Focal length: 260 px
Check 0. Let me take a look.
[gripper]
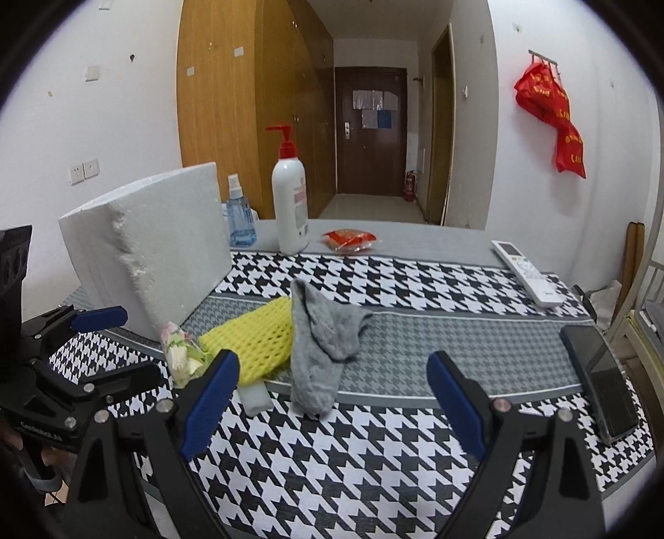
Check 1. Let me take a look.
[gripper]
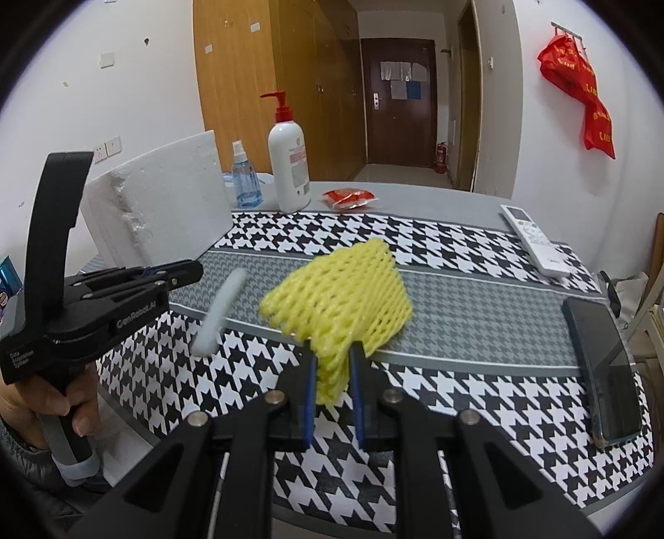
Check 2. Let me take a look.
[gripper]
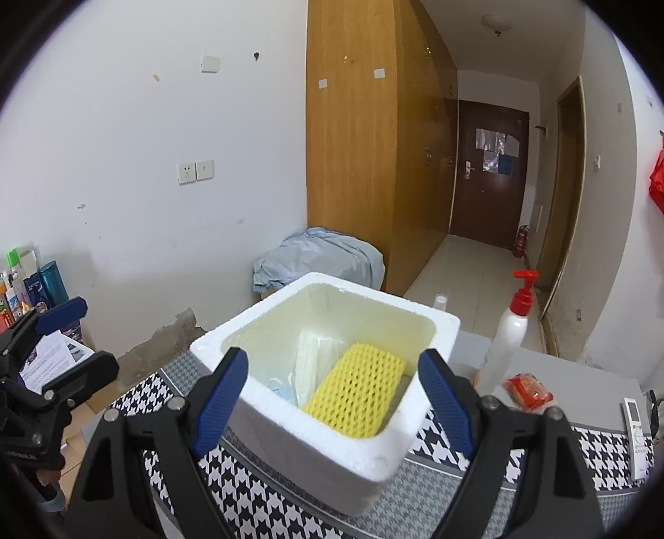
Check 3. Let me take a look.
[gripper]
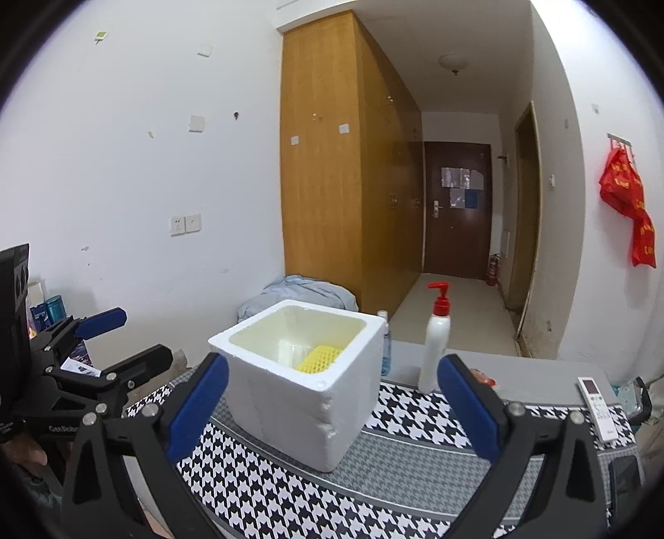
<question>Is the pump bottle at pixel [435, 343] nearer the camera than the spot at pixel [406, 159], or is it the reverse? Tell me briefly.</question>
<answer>The pump bottle at pixel [435, 343].</answer>
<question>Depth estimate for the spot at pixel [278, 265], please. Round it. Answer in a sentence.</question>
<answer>I'd estimate 175 centimetres.</answer>
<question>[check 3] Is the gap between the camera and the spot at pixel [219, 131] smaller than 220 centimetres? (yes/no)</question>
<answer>yes</answer>
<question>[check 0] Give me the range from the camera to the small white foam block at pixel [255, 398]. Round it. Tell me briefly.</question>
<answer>Close to 17 centimetres.</answer>
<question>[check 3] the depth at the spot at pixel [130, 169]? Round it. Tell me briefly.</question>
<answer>Depth: 75 centimetres.</answer>
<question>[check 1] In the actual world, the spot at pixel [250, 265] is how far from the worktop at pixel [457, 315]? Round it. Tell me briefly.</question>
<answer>About 23 centimetres, straight-line.</answer>
